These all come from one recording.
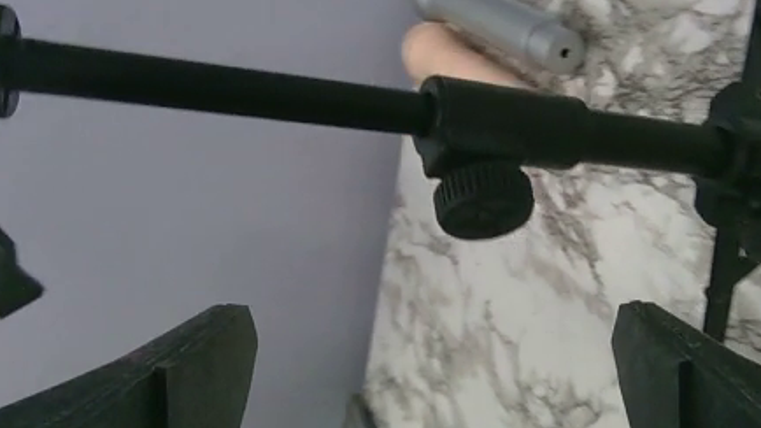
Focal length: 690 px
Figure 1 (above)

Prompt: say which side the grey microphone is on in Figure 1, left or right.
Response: right

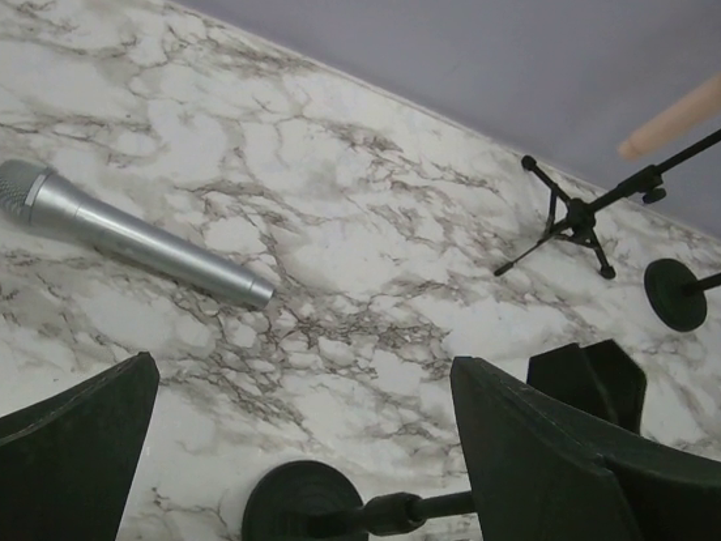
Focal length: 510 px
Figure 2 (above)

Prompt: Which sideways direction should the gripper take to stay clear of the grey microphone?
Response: right

